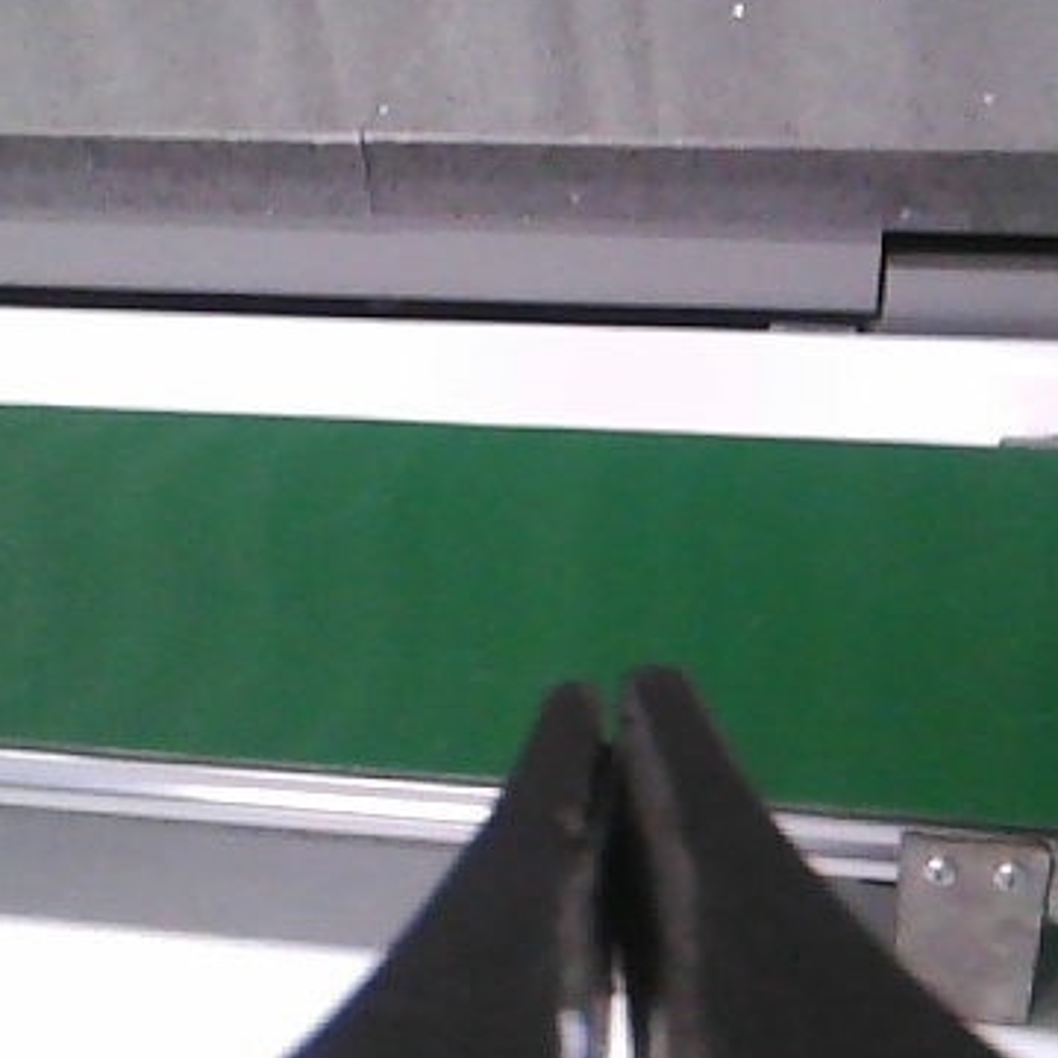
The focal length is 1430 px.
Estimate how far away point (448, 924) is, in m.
0.08
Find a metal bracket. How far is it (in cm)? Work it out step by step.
Position in the image: (974, 889)
Edges: (897, 919), (1037, 932)
Size in pixels = √((1037 - 897)² + (932 - 919)²) = 141 px
True size ≈ 3.2 cm
Distance = focal length · true size / size in pixels = 1430 · 3.2 / 141 = 32.5 cm
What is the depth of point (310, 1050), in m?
0.07
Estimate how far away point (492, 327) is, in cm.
62.0
